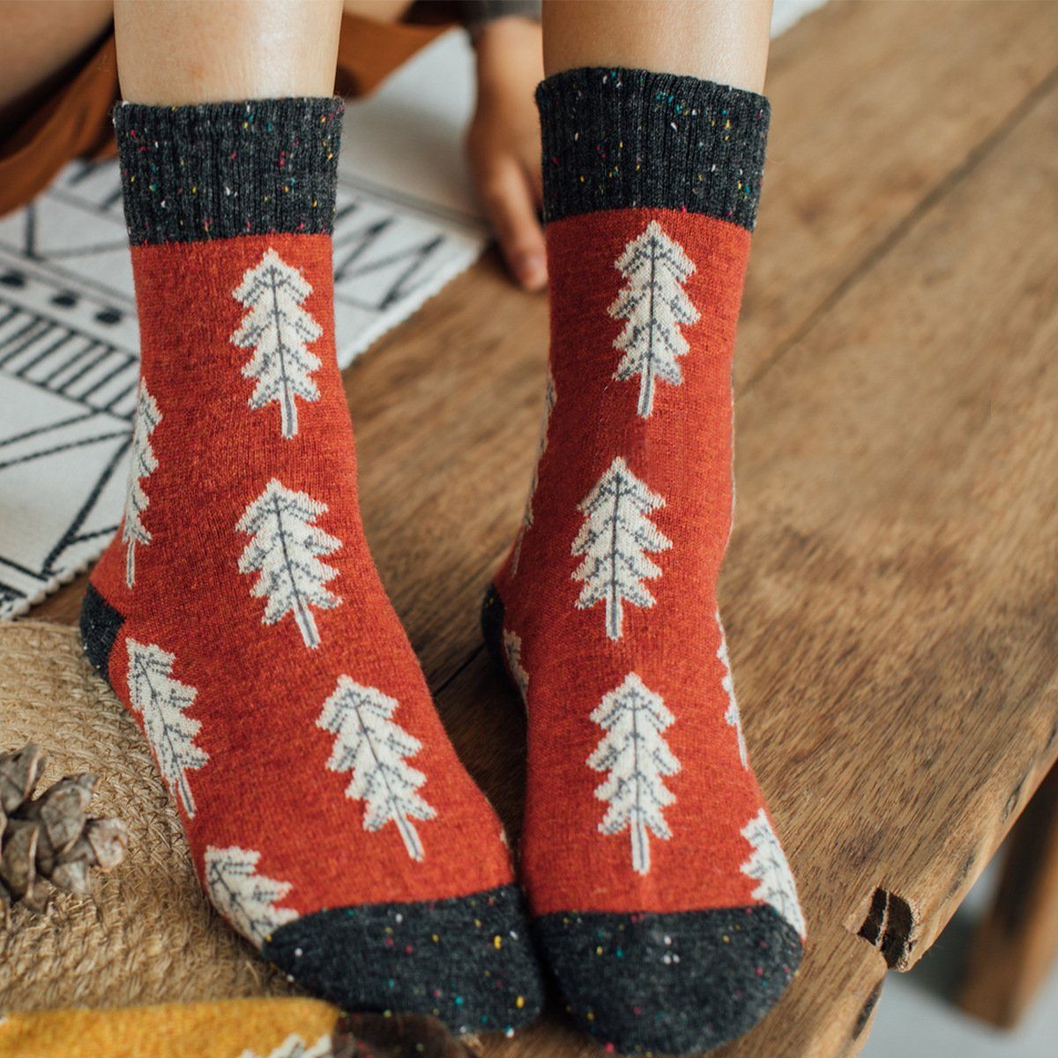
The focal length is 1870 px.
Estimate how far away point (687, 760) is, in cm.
62.3
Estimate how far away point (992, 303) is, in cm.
98.1
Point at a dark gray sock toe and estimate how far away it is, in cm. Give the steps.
Pixel: (420, 959)
Edge pixels: (264, 949), (536, 968)
Size in pixels = √((536 - 264)² + (968 - 949)²) = 273 px
Actual size ≈ 8.5 cm
Depth = focal length · actual size / size in pixels = 1870 · 8.5 / 273 = 58.2 cm
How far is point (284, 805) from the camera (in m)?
0.604
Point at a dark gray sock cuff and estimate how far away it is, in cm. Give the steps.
Pixel: (651, 143)
Edge pixels: (543, 132), (763, 155)
Size in pixels = √((763 - 543)² + (155 - 132)²) = 221 px
Actual size ≈ 8.0 cm
Depth = focal length · actual size / size in pixels = 1870 · 8.0 / 221 = 67.7 cm
